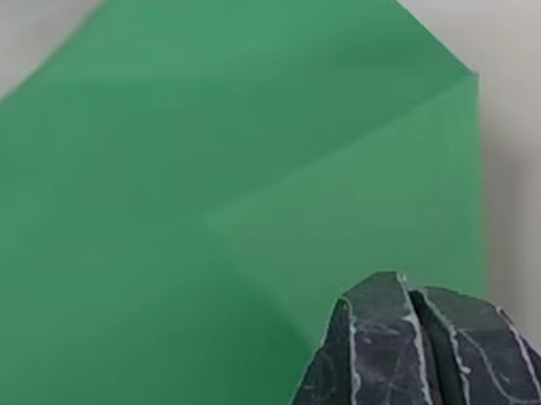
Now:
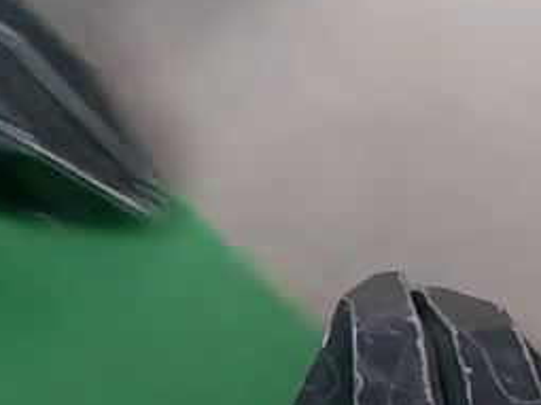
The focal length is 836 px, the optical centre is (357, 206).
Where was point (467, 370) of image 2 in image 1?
on the gripper
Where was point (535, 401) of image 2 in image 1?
on the gripper
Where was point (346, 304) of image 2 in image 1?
on the gripper
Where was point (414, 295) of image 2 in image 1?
on the gripper
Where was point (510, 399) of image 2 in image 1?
on the gripper
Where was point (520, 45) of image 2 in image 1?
out of view
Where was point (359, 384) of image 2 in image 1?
on the gripper
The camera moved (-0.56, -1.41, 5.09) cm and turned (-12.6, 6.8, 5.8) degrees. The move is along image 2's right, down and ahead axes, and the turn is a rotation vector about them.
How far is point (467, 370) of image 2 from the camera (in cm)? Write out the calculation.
In image 1: it moves with the camera, so can't triangulate
Depth ≈ 7.3 cm
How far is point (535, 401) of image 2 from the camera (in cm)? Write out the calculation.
In image 1: it moves with the camera, so can't triangulate
Depth ≈ 7.0 cm
